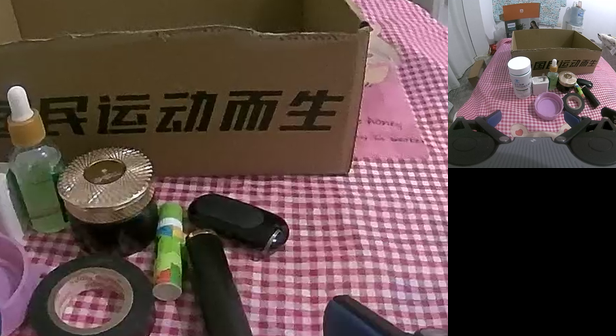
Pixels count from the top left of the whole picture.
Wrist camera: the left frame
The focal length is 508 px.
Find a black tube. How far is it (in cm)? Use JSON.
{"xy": [220, 303], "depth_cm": 24.5}
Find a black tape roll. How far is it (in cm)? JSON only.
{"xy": [95, 310], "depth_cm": 26.8}
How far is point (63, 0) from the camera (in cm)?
48.7
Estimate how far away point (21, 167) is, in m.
0.295
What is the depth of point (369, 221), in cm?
29.9
